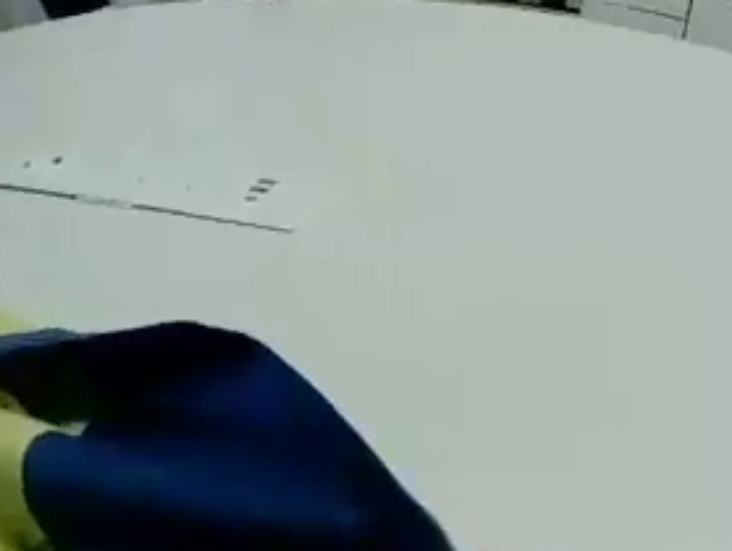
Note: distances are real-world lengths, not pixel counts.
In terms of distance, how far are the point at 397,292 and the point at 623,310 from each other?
0.104m

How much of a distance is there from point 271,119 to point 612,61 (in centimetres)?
36.7

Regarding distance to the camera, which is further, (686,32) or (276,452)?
(686,32)

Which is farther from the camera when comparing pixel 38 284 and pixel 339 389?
pixel 38 284

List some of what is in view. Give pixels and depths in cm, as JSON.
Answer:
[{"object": "flat white strip", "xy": [142, 192], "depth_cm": 33.3}]

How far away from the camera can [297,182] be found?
0.328 m

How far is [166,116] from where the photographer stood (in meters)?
0.430

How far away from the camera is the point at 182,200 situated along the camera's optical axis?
1.057ft

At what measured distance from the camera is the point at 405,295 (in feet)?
0.808

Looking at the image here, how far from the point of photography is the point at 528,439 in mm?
183

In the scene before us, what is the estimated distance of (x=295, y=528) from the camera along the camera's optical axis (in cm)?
12.9

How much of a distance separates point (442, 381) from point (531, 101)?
0.993ft

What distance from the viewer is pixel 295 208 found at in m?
0.307

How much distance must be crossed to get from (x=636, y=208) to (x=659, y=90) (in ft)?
0.813

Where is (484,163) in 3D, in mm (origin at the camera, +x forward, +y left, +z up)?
(339, -74, 71)

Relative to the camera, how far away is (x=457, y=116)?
1.296 feet

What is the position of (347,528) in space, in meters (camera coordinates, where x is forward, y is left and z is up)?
(0.126, 0.006, -0.062)

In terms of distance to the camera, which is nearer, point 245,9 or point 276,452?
point 276,452
